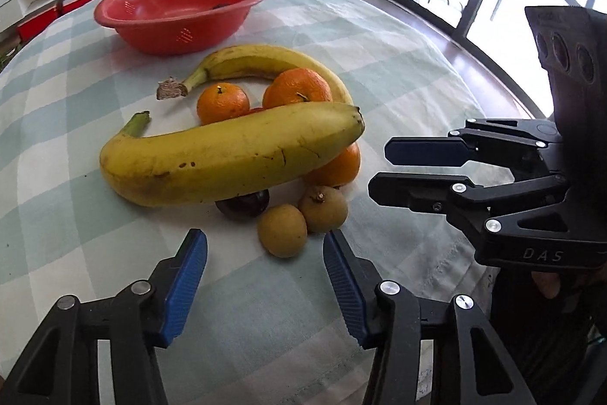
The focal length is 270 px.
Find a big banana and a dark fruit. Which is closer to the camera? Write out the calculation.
Big banana: at (225, 154), depth ≈ 11.3 cm
Dark fruit: at (243, 203), depth ≈ 14.1 cm
Compare the depths: 11.3 < 14.1
Answer: big banana
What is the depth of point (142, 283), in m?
0.075
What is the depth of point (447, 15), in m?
1.662
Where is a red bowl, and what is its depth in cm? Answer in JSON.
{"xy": [182, 7], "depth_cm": 30.2}
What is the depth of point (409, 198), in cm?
11.4
